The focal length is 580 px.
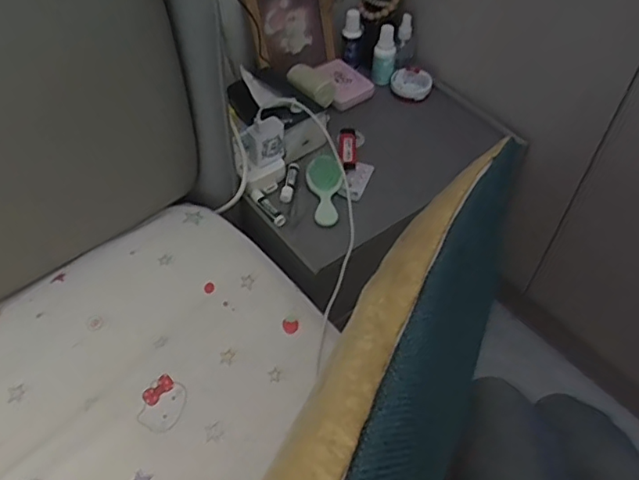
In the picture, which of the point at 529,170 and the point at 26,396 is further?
the point at 529,170

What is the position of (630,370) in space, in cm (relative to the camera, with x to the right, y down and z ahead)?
(52.4, 21.9, 98.4)

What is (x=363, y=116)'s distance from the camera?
0.976 metres

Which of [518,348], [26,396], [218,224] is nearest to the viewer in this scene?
[26,396]

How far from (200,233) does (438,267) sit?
0.409 m

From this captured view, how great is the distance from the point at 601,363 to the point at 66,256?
0.895 m

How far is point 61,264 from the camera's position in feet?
2.290

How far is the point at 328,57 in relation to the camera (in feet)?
3.324

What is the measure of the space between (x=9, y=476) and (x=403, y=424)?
44.1cm

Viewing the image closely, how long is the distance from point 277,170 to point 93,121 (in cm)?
26.9

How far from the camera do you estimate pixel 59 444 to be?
580 mm

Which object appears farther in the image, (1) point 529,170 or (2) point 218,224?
(1) point 529,170

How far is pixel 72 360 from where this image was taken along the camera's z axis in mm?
628

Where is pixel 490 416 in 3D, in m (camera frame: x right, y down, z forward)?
(0.158, 0.163, 0.538)

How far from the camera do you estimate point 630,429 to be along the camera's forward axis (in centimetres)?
103.4

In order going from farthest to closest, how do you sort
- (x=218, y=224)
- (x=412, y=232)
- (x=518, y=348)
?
(x=518, y=348)
(x=218, y=224)
(x=412, y=232)

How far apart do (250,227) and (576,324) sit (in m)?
0.621

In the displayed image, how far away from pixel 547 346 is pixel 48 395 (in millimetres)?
898

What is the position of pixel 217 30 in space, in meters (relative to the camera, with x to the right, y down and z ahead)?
(-0.106, -0.216, 0.602)

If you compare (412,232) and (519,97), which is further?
(519,97)

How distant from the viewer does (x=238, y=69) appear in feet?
2.956

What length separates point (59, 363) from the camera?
2.052ft

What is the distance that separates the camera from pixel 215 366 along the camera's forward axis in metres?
0.632
